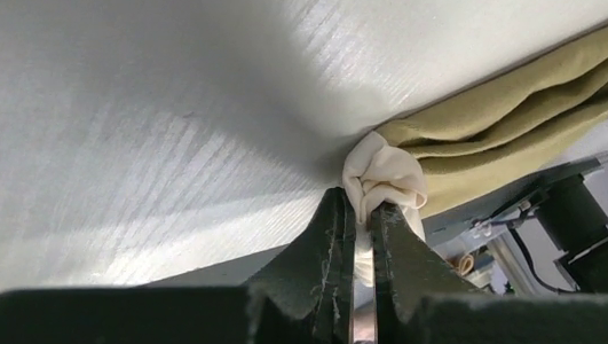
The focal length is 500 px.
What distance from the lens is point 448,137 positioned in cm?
13.2

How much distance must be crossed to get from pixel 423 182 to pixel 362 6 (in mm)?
65

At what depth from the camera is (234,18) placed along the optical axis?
0.212 ft

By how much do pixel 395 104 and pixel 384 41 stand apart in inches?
1.20

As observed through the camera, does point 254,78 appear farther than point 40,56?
Yes

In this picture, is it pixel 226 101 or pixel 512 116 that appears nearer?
pixel 226 101

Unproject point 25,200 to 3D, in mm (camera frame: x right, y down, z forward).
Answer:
(-42, 4, 83)

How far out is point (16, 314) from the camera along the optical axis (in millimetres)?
36

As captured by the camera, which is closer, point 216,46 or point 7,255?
point 216,46

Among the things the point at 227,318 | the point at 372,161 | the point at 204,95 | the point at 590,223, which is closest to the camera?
the point at 227,318

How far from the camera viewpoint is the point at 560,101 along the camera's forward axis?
0.147m

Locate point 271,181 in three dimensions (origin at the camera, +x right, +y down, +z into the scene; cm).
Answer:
(-0.7, 0.2, 12.4)

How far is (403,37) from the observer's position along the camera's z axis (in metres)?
0.087

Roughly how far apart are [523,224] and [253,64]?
49.9 cm

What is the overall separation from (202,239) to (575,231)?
0.464 m

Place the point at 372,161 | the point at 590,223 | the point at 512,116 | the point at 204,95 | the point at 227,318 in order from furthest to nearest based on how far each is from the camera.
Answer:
the point at 590,223, the point at 512,116, the point at 372,161, the point at 204,95, the point at 227,318

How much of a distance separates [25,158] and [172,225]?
0.160ft

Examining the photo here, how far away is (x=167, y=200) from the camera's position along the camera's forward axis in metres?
0.106

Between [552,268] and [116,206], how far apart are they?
514 millimetres

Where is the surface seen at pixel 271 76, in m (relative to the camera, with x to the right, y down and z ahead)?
(-0.005, -0.016, 0.081)

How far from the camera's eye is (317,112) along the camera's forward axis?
10.0 centimetres

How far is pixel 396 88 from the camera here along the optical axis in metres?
0.106

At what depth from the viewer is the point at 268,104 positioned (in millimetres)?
89
